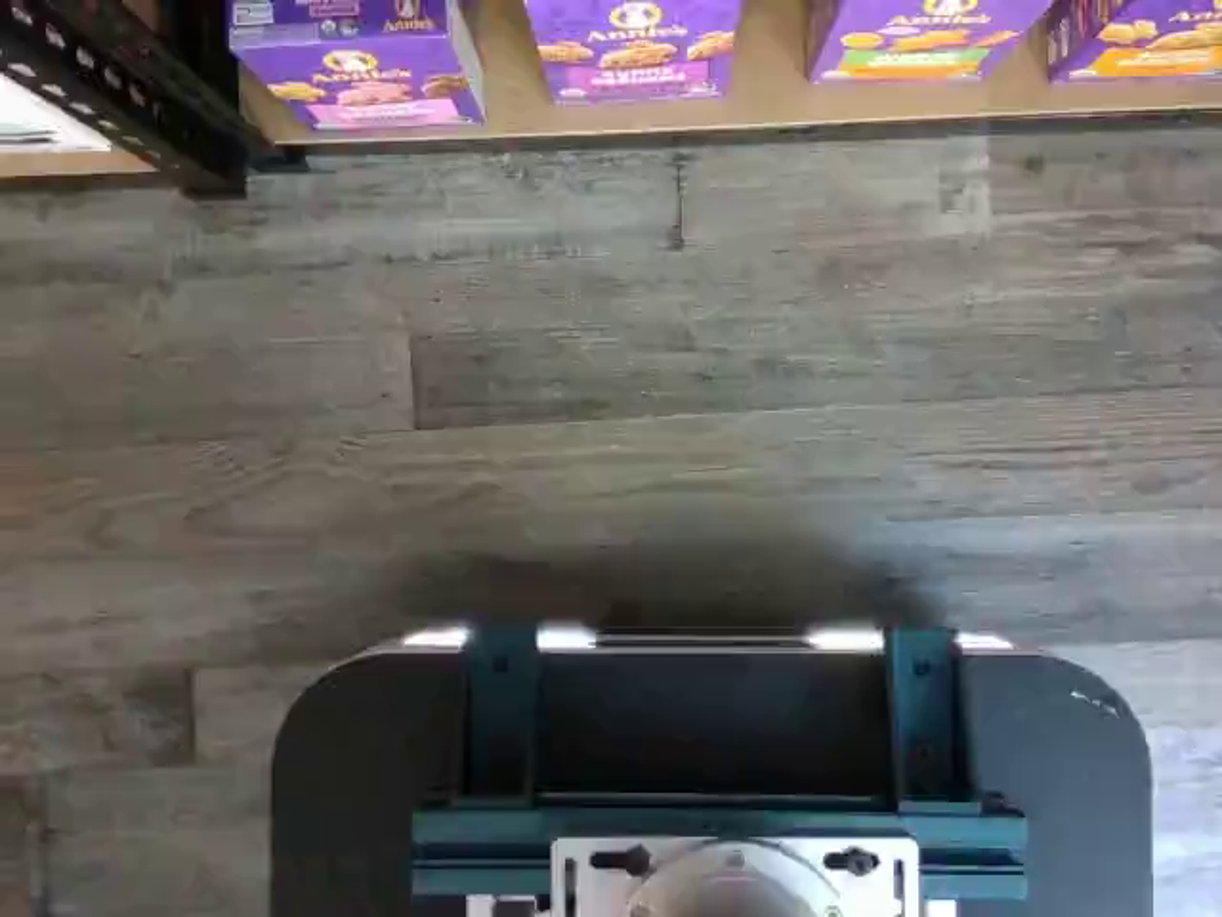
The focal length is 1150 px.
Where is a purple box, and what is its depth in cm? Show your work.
Location: (604, 48)
Endpoints: (541, 52), (732, 52)
Size in the image = 732 - 541 = 191 px
Real size ≈ 13.6 cm
Distance = focal length * real size / size in the image = 1150 * 13.6 / 191 = 81.9 cm
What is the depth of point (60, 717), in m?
1.000
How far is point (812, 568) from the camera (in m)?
0.984
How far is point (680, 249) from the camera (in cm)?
99.1
